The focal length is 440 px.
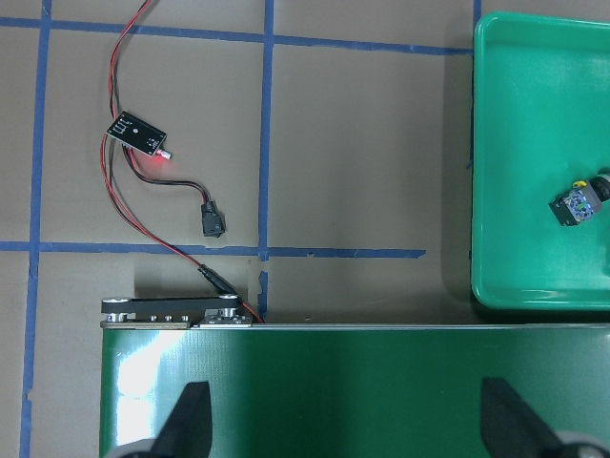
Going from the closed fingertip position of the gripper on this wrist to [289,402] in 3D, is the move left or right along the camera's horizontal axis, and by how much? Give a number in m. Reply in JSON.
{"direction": "left", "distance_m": 0.029}

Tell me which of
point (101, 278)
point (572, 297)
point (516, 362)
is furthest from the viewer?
point (572, 297)

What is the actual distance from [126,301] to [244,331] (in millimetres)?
114

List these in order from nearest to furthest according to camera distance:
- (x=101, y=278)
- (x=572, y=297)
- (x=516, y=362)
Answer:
(x=516, y=362) → (x=101, y=278) → (x=572, y=297)

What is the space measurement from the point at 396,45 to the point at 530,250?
11.26 inches

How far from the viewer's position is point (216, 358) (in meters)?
0.409

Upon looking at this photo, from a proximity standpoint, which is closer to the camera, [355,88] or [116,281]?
[116,281]

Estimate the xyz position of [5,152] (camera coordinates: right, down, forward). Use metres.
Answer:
(-0.319, -0.083, 0.465)

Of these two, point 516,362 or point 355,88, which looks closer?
point 516,362

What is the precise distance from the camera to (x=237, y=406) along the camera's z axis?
408 mm

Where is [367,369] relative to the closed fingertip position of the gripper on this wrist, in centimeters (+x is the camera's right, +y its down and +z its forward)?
(4.4, 7.4, 25.9)

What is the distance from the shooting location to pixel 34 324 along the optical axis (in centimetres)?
46.2

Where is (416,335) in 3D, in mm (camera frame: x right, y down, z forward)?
(104, 100, 425)

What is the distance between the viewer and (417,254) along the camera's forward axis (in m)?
0.507

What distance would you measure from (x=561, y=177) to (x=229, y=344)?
42.9cm

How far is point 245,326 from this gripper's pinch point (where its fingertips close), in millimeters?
268

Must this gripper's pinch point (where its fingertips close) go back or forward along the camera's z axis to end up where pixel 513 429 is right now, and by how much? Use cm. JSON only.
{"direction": "back", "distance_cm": 3.9}

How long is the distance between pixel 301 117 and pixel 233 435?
335 mm

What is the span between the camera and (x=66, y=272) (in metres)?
0.467

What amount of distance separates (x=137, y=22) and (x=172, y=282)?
0.944ft

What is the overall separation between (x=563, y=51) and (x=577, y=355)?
1.171ft

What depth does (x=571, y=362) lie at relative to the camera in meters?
0.441

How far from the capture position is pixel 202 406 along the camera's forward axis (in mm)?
135

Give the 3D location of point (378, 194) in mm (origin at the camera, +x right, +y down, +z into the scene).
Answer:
(82, -42, 505)

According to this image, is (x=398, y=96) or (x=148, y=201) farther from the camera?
(x=398, y=96)

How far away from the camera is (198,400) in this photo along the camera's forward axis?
132 mm

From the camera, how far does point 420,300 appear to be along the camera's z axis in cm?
50.5
